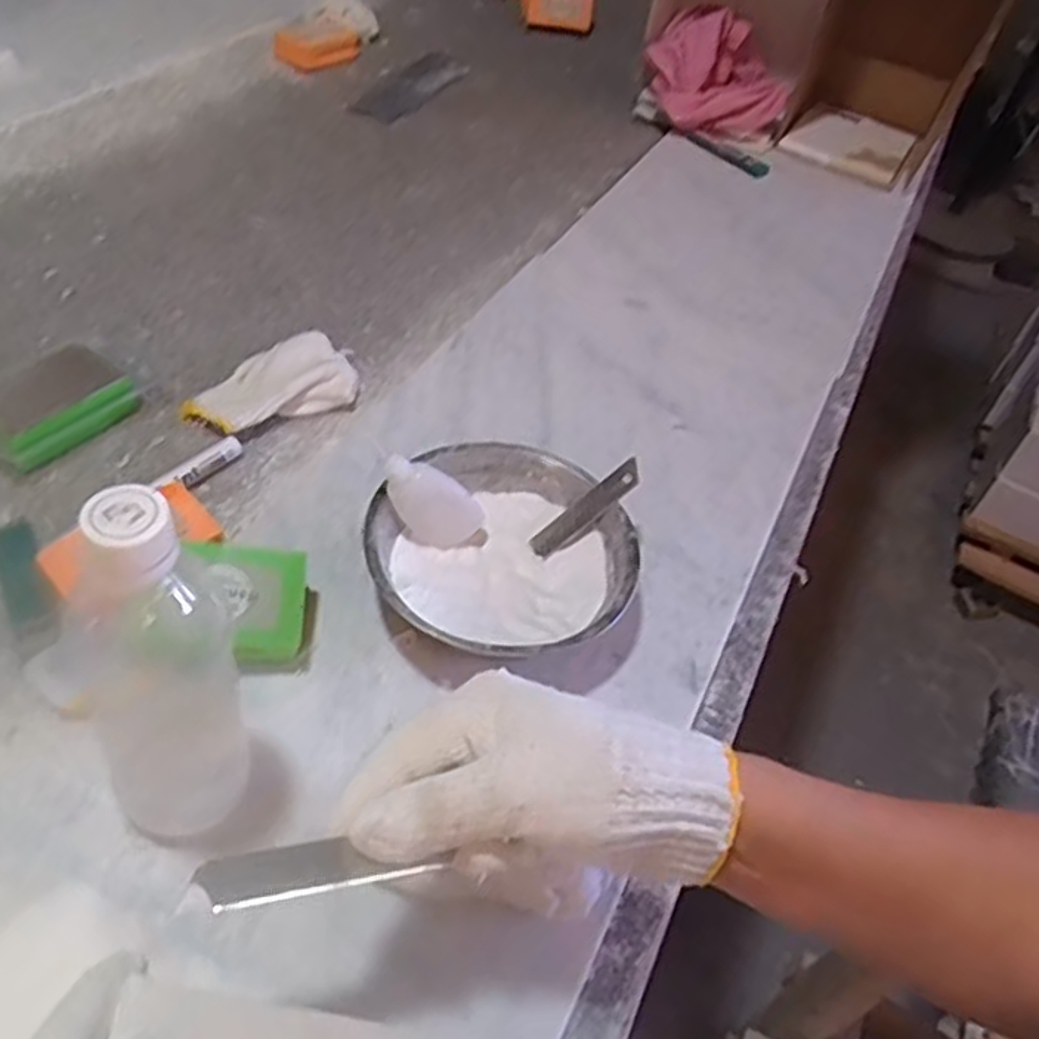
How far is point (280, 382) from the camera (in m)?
0.654
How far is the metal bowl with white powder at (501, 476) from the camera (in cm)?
55.1
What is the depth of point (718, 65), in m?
1.038
